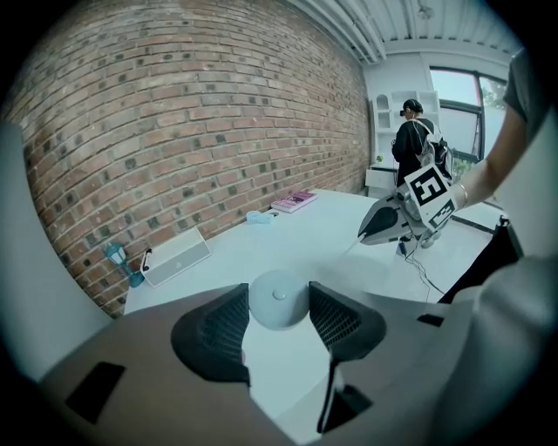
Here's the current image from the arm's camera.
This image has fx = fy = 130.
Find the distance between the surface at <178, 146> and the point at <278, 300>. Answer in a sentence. It comes to 58.0 cm.
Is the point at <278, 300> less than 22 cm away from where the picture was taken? yes
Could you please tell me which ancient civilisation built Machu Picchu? Machu Picchu was built by the Inca in the fifteenth century.
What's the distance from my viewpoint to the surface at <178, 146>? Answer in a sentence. I'd estimate 38.3 cm.
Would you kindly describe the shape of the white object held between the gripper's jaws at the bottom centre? It looks round, with a small dot near its middle.
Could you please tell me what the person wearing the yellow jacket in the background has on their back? The jacket is black; they're wearing a backpack.
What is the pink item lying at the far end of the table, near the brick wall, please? It looks like a pink book or flat box.
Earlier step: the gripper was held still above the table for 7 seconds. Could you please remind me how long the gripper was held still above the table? 7 seconds.
